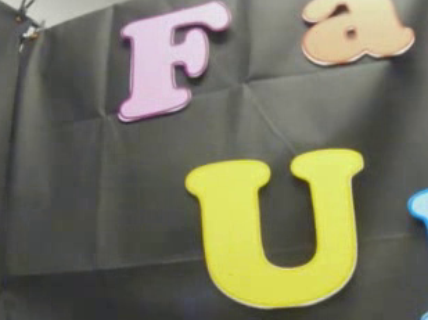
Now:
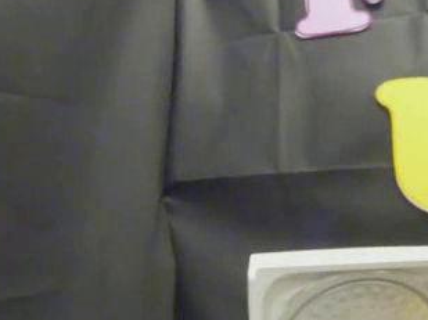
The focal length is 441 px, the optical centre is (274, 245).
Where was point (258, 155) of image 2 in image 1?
[80, 248]
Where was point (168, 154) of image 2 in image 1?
[2, 249]
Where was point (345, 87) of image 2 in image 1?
[162, 174]
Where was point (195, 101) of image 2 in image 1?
[27, 191]
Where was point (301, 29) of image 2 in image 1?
[123, 112]
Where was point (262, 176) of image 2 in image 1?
[84, 269]
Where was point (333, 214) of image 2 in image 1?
[150, 306]
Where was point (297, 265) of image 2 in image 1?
out of view
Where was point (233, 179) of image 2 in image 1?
[59, 272]
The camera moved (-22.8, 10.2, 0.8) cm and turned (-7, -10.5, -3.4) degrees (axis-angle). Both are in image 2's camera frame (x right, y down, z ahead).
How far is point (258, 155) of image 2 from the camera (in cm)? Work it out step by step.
In image 1: (80, 248)
Lens distortion: too large to triangulate
Depth ≈ 100.8 cm
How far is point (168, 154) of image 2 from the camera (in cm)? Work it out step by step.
In image 1: (2, 249)
Lens distortion: too large to triangulate
Depth ≈ 109.5 cm
